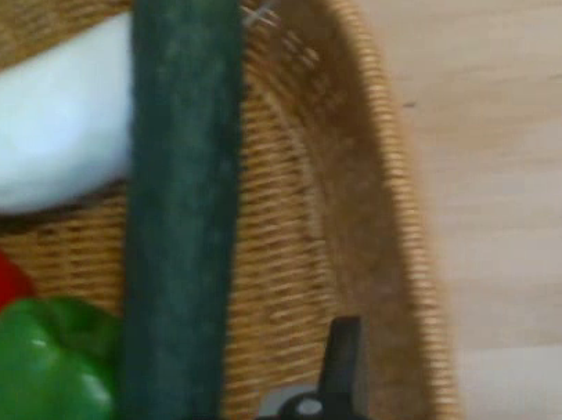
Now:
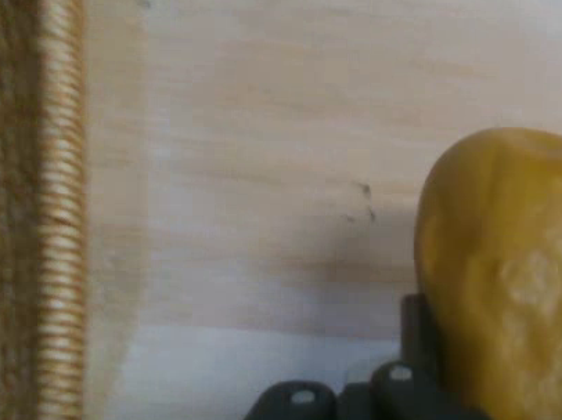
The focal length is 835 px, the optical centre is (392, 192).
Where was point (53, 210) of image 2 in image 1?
[422, 300]
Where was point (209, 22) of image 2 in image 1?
[461, 109]
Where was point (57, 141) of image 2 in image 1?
[414, 250]
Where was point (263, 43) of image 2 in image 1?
[506, 117]
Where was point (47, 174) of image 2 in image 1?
[412, 275]
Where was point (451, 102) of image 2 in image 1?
out of view
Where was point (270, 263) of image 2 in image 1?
[549, 291]
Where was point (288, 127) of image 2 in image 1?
[540, 181]
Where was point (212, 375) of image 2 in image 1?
[523, 383]
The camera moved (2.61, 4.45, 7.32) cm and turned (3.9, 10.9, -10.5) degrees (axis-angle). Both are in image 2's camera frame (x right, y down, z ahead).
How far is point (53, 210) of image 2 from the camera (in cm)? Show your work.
Same point in image 1: (422, 300)
Lens distortion: small
Without the rotation = (422, 300) rotated by (-3.9, -10.9, 10.5) degrees = (236, 349)
Disparity in x = 236 - 53 = 183 px
Pixels from centre = 236 - 392 = -156 px
Depth = (focal length * move right - pixels from centre * move ahead) / disparity = (835 * 2.61 - (-156) * 7.32) / 183 = (2179.35 - (-1141.92)) / 183 = 3321.27 / 183 = 18.1 cm
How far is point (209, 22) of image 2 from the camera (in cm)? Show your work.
Same point in image 1: (461, 109)
Lens distortion: small
Without the rotation = (461, 109) rotated by (-3.9, -10.9, 10.5) degrees = (311, 165)
Disparity in y = 165 - 22 = 143 px
Pixels from centre = 165 - 192 = -27 px
Depth = (focal length * move down - pixels from centre * move ahead) / disparity = (835 * 4.45 - (-27) * 7.32) / 143 = (3715.75 - (-197.64)) / 143 = 3913.39 / 143 = 27.4 cm
